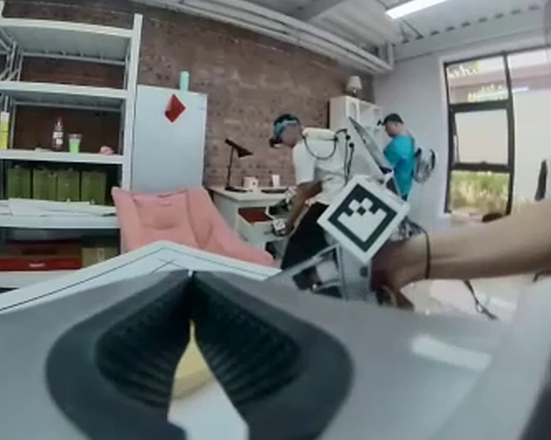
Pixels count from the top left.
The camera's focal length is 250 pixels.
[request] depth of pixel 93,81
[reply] approximately 4.8 ft
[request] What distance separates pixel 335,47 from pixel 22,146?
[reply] approximately 12.1 ft
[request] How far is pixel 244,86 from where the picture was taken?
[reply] approximately 8.1 ft
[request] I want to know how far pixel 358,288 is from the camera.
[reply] approximately 0.9 ft
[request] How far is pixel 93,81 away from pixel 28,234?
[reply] approximately 4.8 ft
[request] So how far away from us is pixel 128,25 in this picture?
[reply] approximately 5.0 ft
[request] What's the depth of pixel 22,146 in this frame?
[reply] approximately 4.1 ft
